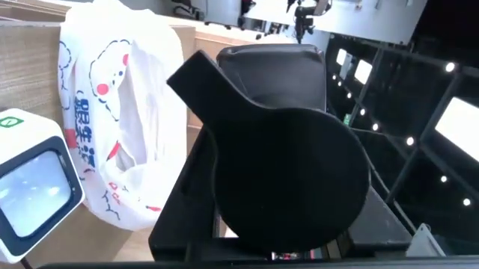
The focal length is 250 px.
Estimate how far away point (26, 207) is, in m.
0.210
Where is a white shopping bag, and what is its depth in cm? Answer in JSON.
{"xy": [120, 57], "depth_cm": 28.0}
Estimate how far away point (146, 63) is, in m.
0.410
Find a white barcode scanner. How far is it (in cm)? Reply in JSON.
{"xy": [42, 194], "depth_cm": 22.3}
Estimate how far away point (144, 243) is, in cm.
54.5
